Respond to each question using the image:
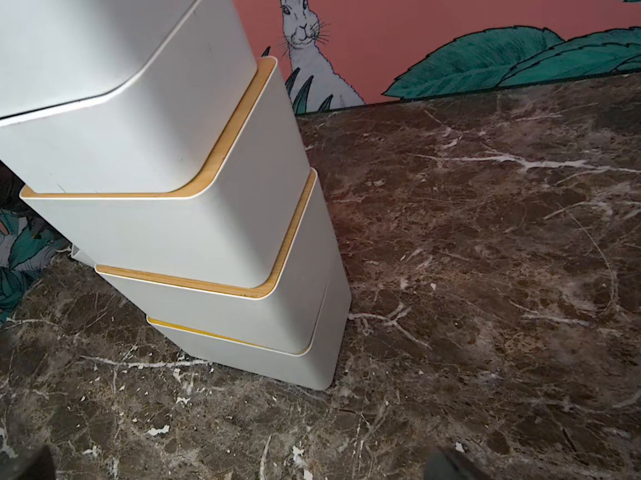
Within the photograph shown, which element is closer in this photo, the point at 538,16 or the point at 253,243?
the point at 253,243

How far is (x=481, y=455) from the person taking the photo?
0.352m

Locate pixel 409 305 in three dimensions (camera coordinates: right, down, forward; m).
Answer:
(0.092, 0.069, 0.448)

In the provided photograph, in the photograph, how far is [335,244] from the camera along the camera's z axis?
0.389m

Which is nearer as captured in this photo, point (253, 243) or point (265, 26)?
point (253, 243)

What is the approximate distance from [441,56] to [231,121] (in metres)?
0.497

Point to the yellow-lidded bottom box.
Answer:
(255, 369)

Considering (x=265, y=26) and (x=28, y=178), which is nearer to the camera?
(x=28, y=178)

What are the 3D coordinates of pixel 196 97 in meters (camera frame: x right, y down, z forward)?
(-0.069, -0.073, 0.198)

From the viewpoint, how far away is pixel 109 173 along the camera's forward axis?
0.666 ft

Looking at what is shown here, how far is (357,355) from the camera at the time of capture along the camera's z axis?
42.5 cm

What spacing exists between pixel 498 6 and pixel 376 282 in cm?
38.2

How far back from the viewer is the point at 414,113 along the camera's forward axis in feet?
2.090

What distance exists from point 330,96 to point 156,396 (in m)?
0.562

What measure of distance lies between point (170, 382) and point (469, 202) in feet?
1.416

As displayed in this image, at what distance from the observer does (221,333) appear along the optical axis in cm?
35.3

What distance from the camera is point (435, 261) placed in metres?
0.474

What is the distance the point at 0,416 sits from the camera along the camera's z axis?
477 mm
